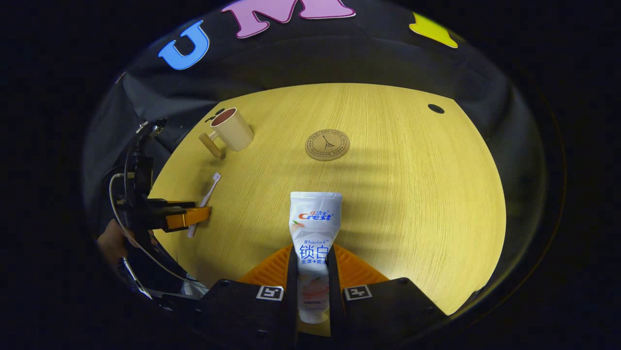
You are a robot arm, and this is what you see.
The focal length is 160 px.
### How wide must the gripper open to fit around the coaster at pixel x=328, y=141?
~9.3 centimetres

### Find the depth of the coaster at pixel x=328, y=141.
~32.3 centimetres

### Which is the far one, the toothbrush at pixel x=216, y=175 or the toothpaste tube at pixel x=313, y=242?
the toothbrush

